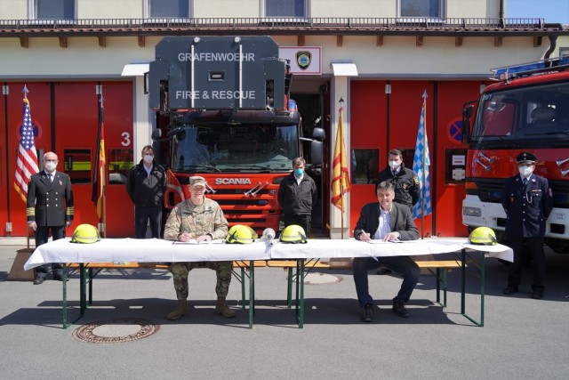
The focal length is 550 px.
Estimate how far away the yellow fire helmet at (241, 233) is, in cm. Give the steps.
Endpoints: (227, 233), (257, 235)
Actual size ≈ 31.9 cm
Apparent size = √((257 − 227)² + (235 − 233)²) = 30 px
Depth = focal length × actual size / apparent size = 550 × 31.9 / 30 = 584.8 cm
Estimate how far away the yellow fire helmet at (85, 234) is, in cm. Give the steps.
Endpoints: (71, 237), (100, 237)
Actual size ≈ 30.8 cm
Apparent size = 100 − 71 = 29 px
Depth = focal length × actual size / apparent size = 550 × 30.8 / 29 = 584.1 cm
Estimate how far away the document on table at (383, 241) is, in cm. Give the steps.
Endpoints: (368, 241), (402, 241)
Actual size ≈ 37.1 cm
Apparent size = 402 − 368 = 34 px
Depth = focal length × actual size / apparent size = 550 × 37.1 / 34 = 600.1 cm
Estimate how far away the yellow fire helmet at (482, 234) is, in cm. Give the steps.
Endpoints: (468, 238), (496, 238)
Actual size ≈ 30.6 cm
Apparent size = 496 − 468 = 28 px
Depth = focal length × actual size / apparent size = 550 × 30.6 / 28 = 601.1 cm
